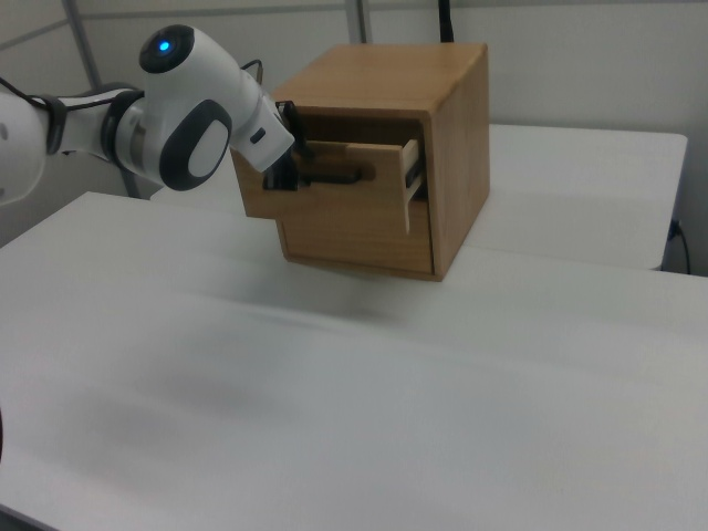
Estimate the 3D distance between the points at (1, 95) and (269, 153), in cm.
32.3
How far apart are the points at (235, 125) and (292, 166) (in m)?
0.163
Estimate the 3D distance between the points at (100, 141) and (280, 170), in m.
0.278
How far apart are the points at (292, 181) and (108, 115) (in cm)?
29.1
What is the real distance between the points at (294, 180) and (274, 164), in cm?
6.8
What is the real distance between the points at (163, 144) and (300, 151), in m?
0.329
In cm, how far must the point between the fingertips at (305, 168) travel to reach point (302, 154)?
2.4
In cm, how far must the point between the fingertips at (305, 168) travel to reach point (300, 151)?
3.0
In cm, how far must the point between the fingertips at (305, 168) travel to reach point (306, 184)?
3.0
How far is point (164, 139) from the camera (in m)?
0.756
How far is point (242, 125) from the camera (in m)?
0.845
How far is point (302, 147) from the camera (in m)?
1.041
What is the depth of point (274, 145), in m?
0.847
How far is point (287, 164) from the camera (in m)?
1.001
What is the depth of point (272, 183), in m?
0.961
